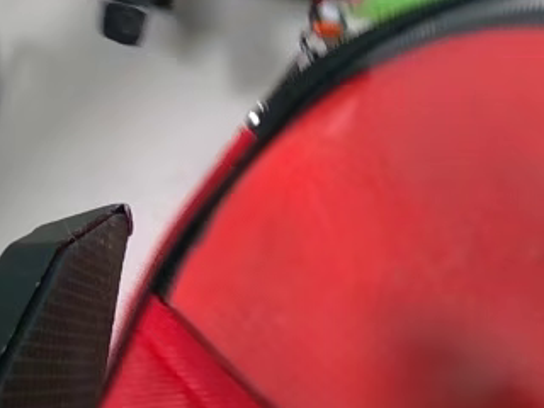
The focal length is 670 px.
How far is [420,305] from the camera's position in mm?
156

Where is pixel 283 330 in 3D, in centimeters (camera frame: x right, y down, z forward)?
(0.3, 3.0, 15.9)

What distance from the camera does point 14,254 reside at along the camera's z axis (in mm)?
80

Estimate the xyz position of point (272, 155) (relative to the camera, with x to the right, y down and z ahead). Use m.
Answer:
(0.000, -0.013, 0.185)

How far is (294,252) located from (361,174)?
0.028 metres

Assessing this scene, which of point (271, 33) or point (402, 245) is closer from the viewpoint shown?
point (402, 245)

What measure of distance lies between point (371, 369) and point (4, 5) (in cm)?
21.8

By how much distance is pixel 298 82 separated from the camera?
0.196 meters

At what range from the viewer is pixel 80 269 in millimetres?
84

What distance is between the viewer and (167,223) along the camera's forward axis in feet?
0.683

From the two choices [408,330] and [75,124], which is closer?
[408,330]

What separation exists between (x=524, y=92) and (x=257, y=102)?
0.085 m

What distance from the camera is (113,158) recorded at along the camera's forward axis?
0.227m

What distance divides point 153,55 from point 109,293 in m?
0.164

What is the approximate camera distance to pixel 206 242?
17.6 centimetres

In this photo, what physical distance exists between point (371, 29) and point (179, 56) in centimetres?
7.7

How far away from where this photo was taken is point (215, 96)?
22.9 centimetres

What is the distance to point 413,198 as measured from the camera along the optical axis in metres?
0.170

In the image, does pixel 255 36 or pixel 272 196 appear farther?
pixel 255 36

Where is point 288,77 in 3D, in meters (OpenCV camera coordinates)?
(0.005, -0.038, 0.200)
